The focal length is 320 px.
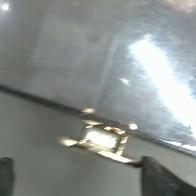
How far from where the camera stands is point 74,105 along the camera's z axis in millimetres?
182

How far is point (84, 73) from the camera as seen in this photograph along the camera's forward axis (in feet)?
0.603

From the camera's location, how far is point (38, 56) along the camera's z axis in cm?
18.0

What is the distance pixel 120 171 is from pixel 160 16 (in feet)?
0.307

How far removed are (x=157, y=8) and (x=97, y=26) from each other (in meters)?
0.037

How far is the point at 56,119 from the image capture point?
18.0 centimetres

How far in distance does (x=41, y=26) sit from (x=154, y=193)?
112 mm

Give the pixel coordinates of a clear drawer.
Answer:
[134, 51]

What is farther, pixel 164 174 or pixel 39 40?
pixel 39 40

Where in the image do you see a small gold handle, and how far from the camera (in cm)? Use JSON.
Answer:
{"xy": [104, 138], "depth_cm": 14.0}

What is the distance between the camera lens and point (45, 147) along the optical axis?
0.583ft

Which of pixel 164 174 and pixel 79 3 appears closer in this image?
pixel 164 174

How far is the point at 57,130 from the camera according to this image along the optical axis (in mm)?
179

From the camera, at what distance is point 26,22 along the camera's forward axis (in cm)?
18.0

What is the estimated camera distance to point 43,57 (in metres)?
0.180

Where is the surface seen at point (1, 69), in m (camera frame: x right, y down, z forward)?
(-0.055, -0.016, 0.176)

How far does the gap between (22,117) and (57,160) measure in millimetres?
32

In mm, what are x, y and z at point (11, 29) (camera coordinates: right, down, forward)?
(-49, -38, 178)
